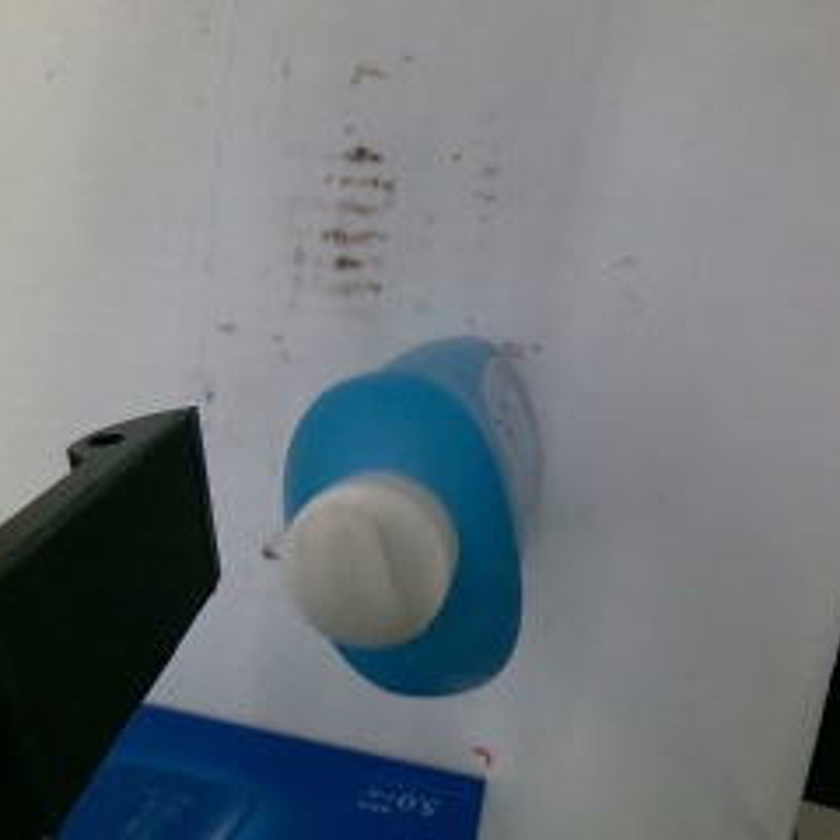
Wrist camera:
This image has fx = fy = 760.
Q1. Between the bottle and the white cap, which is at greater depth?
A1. The bottle

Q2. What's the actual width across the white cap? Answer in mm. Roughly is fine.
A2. 32 mm

